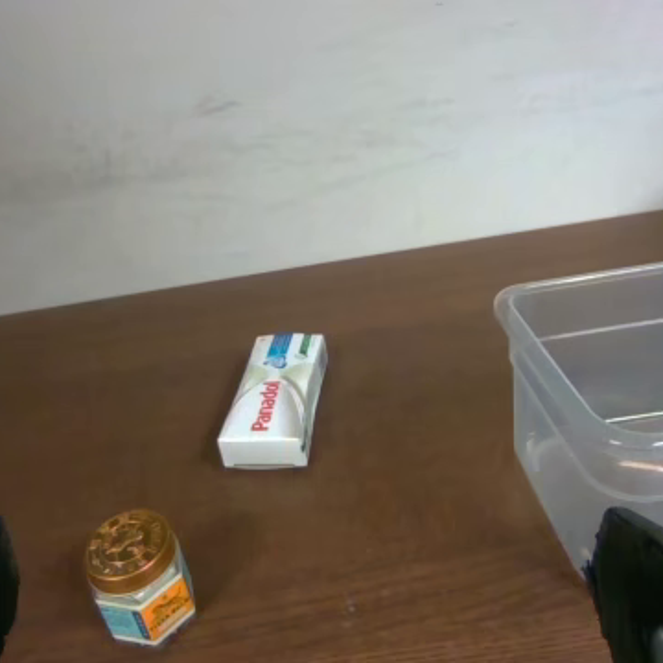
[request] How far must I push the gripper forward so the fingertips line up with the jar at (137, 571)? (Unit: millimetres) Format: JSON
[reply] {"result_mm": 108}
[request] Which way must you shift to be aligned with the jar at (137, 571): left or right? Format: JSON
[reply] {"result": "left"}
